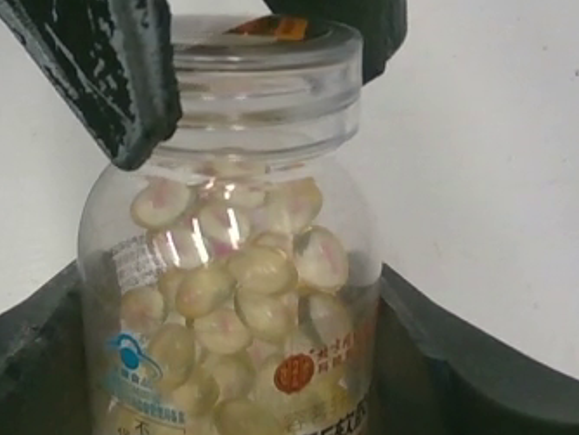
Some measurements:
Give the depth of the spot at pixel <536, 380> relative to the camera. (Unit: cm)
8cm.
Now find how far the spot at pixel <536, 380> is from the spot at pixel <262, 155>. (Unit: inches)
The distance is about 2in.
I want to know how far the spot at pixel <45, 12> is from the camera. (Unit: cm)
Roughly 8cm from the viewpoint.
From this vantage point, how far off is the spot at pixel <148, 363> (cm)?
Depth: 10cm.
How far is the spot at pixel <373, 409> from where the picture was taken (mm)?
Depth: 120mm.
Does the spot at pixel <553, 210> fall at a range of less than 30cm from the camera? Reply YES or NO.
NO
